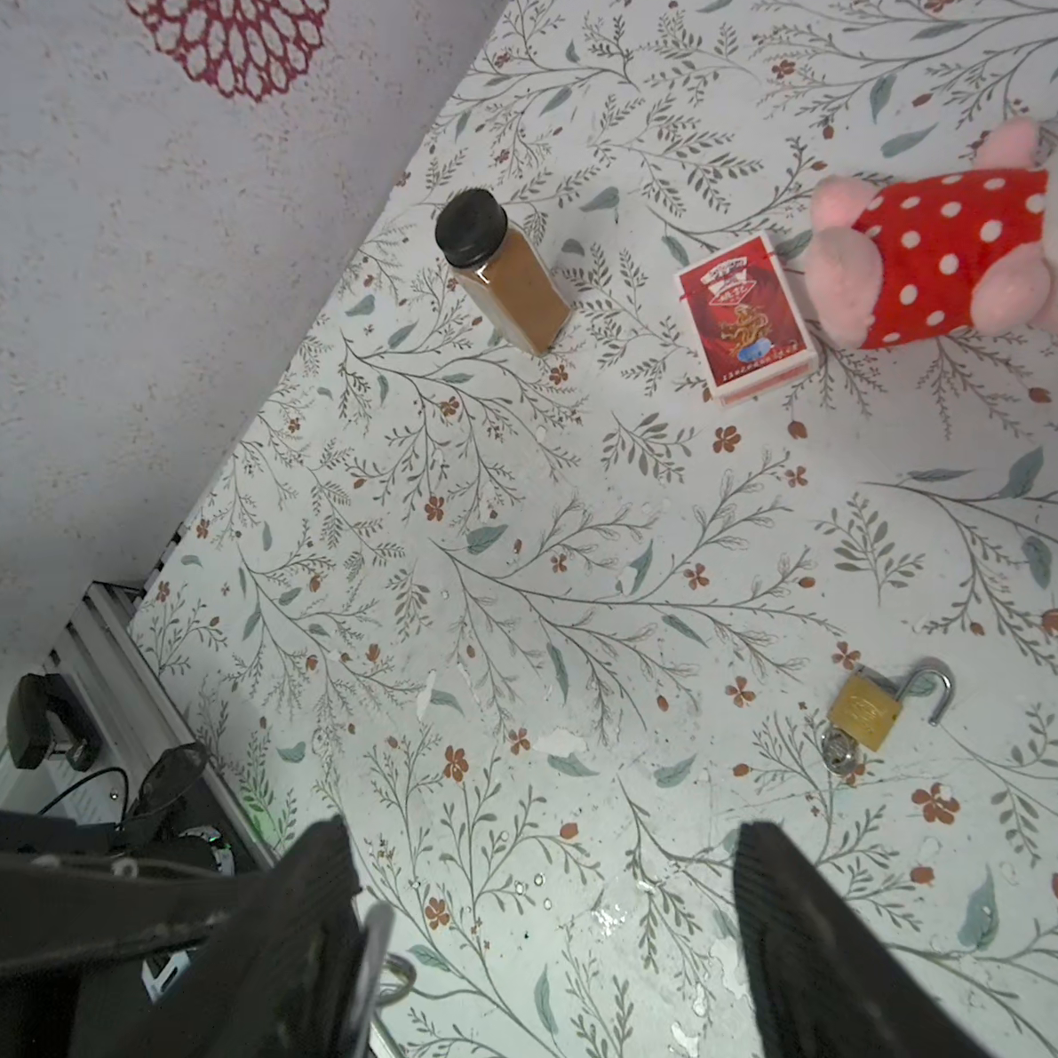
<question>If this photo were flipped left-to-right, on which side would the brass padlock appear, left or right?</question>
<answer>left</answer>
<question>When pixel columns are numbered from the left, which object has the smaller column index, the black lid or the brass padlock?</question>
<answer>the black lid</answer>
